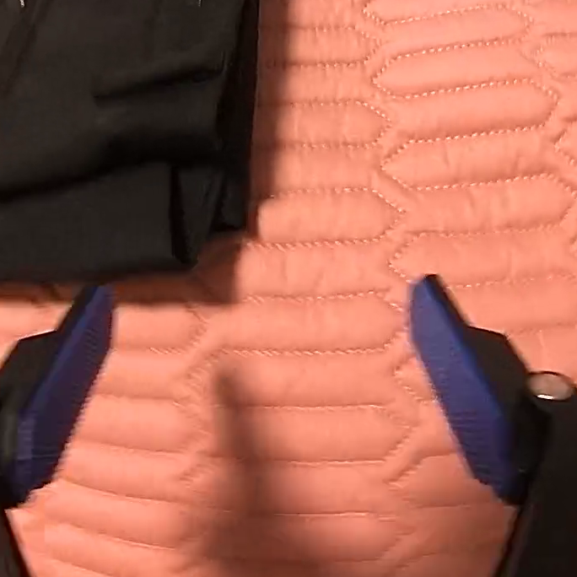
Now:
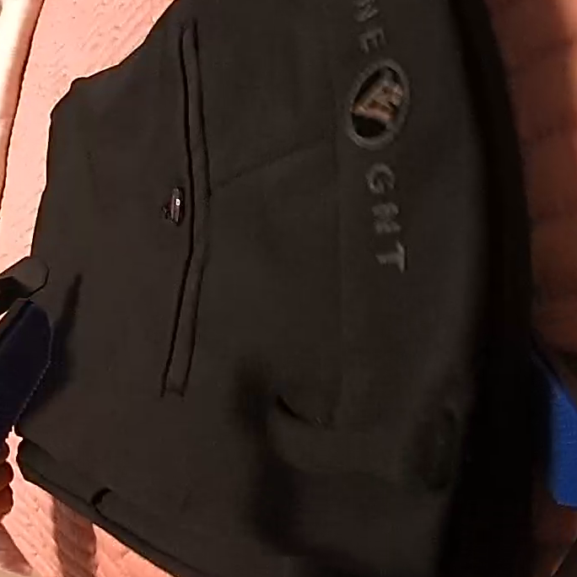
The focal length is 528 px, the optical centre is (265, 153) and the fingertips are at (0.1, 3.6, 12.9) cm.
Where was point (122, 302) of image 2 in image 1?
out of view
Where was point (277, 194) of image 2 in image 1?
out of view
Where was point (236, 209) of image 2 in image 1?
out of view
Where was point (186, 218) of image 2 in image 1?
[29, 0]
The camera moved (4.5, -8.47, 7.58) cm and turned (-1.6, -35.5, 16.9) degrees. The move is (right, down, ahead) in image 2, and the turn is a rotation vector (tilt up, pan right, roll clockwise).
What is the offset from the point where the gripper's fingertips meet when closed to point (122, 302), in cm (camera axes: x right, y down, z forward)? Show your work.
Match in image 1: out of view, so can't triangulate
Depth: about 20.0 cm
Right of the camera: about -5.7 cm
Down from the camera: about 5.9 cm
Offset = (right, down, depth) - fingertips = (-5.7, 5.9, 20.0) - (0.1, 3.6, 12.9) = (-5.8, 2.3, 7.1) cm
Between the fingers? no
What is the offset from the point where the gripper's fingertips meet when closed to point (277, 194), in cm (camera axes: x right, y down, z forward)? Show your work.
Match in image 1: out of view, so can't triangulate
Depth: about 13.9 cm
Right of the camera = (x - centre x) * depth / focal length = (277 - 265) * 13.9 / 528 = 0.3 cm
Down from the camera = (y - centre y) * depth / focal length = (194 - 153) * 13.9 / 528 = 1.1 cm
Offset = (right, down, depth) - fingertips = (0.3, 1.1, 13.9) - (0.1, 3.6, 12.9) = (0.2, -2.5, 1.0) cm
Between the fingers? no
